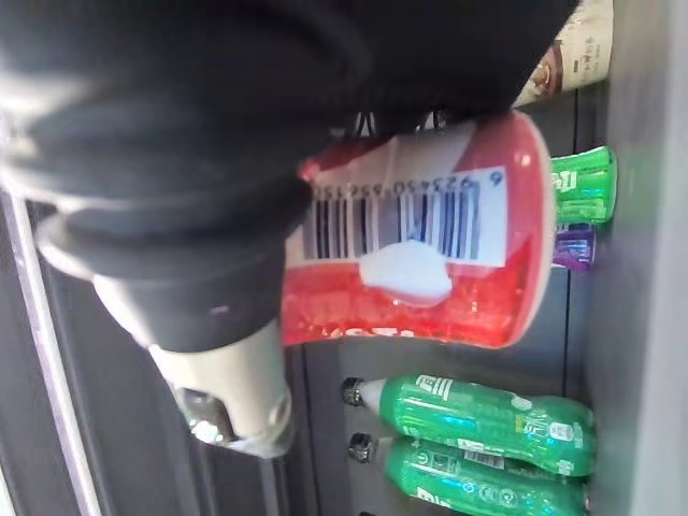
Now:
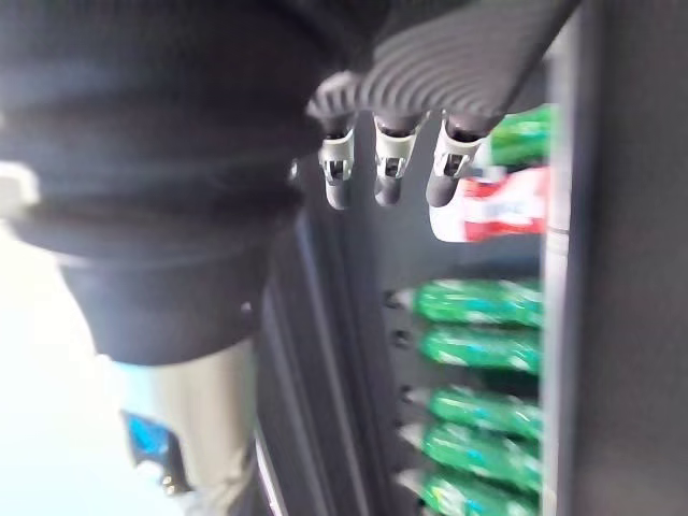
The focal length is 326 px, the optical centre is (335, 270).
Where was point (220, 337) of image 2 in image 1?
on the gripper
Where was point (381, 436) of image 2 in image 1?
out of view
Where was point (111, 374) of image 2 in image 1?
on the gripper
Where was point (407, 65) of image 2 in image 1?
moved
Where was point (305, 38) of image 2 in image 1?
on the gripper
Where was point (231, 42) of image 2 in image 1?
on the gripper
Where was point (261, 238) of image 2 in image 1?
on the gripper
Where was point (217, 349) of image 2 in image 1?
on the gripper
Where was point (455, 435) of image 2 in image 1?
out of view
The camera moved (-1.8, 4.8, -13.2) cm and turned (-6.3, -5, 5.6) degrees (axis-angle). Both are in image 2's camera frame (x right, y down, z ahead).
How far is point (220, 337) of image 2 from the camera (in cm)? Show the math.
In image 1: it moves with the camera, so can't triangulate
Depth ≈ 6.6 cm
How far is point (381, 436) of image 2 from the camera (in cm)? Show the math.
In image 1: out of view, so can't triangulate
Depth ≈ 70.2 cm
